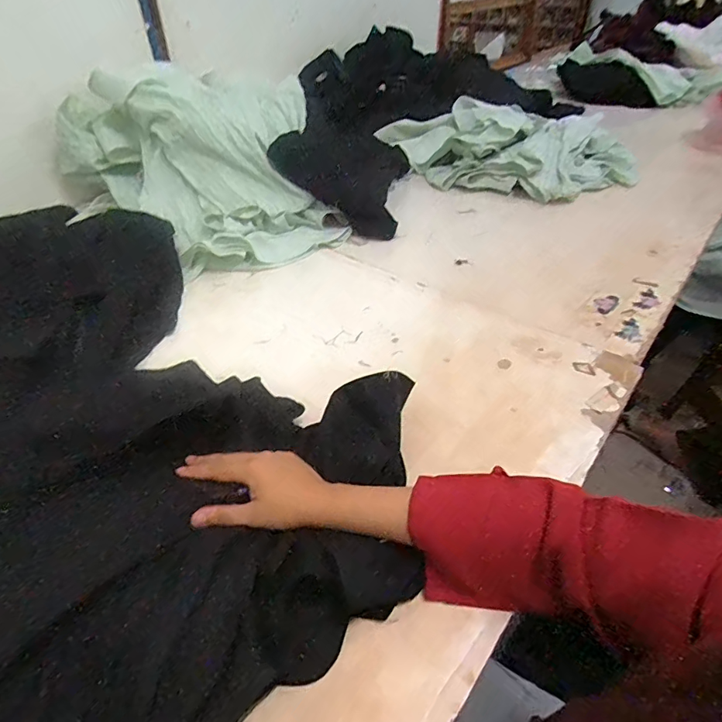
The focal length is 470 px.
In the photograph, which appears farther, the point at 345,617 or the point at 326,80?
the point at 326,80

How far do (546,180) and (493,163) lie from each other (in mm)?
129

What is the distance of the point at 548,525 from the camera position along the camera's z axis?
35.2cm

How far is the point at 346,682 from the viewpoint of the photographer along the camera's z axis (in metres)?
0.366

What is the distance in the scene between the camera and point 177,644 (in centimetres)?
36.1

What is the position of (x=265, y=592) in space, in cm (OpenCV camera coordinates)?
(-8.2, 19.8, 39.9)

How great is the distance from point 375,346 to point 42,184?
2.842 feet

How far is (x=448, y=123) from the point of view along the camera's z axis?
124.2 cm

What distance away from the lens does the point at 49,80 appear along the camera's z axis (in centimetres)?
94.2

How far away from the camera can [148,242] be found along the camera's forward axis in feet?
2.553

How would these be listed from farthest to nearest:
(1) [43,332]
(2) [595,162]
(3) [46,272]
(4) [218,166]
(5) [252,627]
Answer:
(2) [595,162], (4) [218,166], (3) [46,272], (1) [43,332], (5) [252,627]

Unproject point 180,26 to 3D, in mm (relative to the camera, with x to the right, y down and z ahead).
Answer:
(-427, -789, 1099)

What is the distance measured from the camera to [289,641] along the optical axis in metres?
0.383

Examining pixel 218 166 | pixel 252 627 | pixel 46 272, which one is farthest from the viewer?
pixel 218 166

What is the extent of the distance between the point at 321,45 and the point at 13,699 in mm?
1604

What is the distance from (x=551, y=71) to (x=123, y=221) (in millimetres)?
1781

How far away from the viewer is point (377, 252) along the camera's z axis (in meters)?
0.919

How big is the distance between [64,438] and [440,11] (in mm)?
1946

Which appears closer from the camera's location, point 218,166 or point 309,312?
point 309,312

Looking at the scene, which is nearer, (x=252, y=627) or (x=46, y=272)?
(x=252, y=627)

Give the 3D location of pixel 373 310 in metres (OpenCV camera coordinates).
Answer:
(0.019, -0.082, 0.756)

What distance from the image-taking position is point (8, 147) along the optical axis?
958 millimetres

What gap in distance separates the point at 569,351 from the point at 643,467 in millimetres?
948
